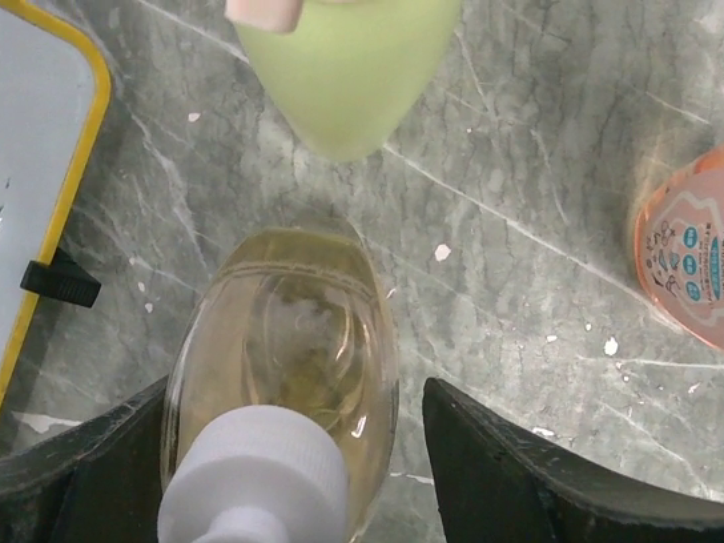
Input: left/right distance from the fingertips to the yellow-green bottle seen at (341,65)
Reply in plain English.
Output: The arm's lateral step to align the jaws with the yellow-green bottle seen at (341,65) is 0.5 centimetres to the right.
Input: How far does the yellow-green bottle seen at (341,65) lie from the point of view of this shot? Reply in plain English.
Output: The z-distance from the camera to the yellow-green bottle seen at (341,65) is 11.4 centimetres.
